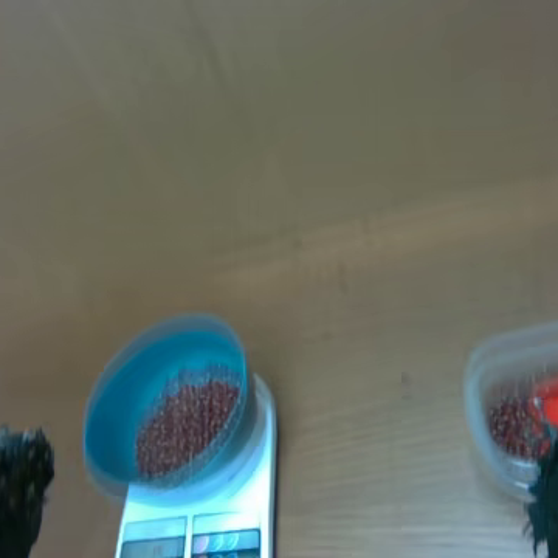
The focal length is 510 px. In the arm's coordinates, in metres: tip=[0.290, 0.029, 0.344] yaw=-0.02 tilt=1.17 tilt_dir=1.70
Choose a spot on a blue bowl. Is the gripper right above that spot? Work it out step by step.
Blue bowl: pixel (189, 341)
Where the gripper would land: below the picture
Error right in the picture ≈ -0.224 m
Error up in the picture ≈ 0.256 m
Picture right, in the arm's axes = (cos(yaw), sin(yaw)) = (cos(-0.02), sin(-0.02)) = (1.000, -0.020)
Picture up, in the arm's axes = (-sin(yaw), cos(yaw)) = (0.020, 1.000)
Move = error right · picture right + error up · picture up = -0.224 · (1.000, -0.020) + 0.256 · (0.020, 1.000) = (-0.219, 0.260) m
New position = tip + move = (0.290, 0.029) + (-0.219, 0.260) = (0.071, 0.289) m
Length of the move = √((-0.219)² + 0.260²) = 0.340 m
Lined up (within 0.02 m)? 0.340 ≥ 0.02, so no
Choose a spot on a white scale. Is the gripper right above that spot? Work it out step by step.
White scale: pixel (206, 520)
Where the gripper would land: below the picture
Error right in the picture ≈ -0.209 m
Error up in the picture ≈ 0.094 m
Picture right, in the arm's axes = (cos(yaw), sin(yaw)) = (cos(-0.02), sin(-0.02)) = (1.000, -0.020)
Picture up, in the arm's axes = (-sin(yaw), cos(yaw)) = (0.020, 1.000)
Move = error right · picture right + error up · picture up = -0.209 · (1.000, -0.020) + 0.094 · (0.020, 1.000) = (-0.207, 0.098) m
New position = tip + move = (0.290, 0.029) + (-0.207, 0.098) = (0.083, 0.127) m
Length of the move = √((-0.207)² + 0.098²) = 0.229 m
Lined up (within 0.02 m)? 0.229 ≥ 0.02, so no
